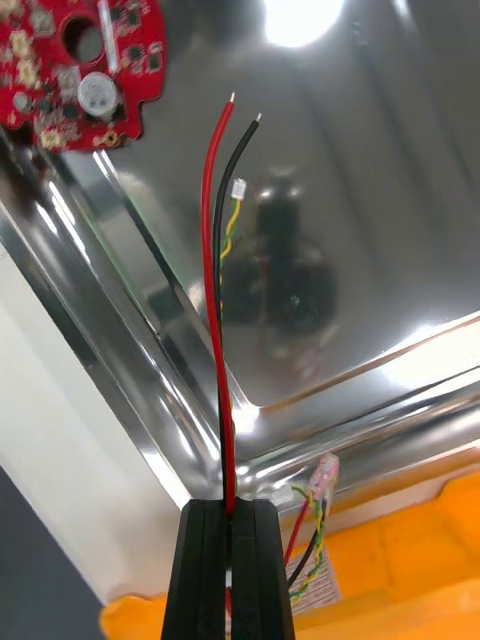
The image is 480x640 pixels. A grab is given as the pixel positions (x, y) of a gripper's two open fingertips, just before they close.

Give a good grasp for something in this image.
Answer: [[171, 214], [253, 216]]

